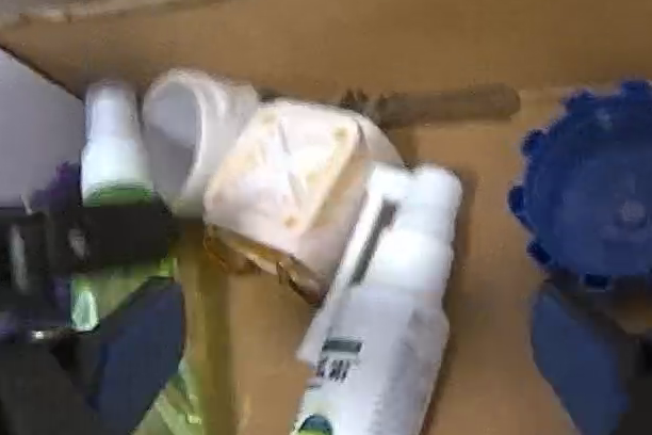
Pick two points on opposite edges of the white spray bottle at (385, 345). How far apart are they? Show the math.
True size ≈ 3.4 cm
Edges: (310, 327), (443, 360)
Apparent size = √((443 − 310)² + (360 − 327)²) = 137 px
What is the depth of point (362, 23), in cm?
22.7
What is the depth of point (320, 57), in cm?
24.3
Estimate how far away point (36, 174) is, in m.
0.282
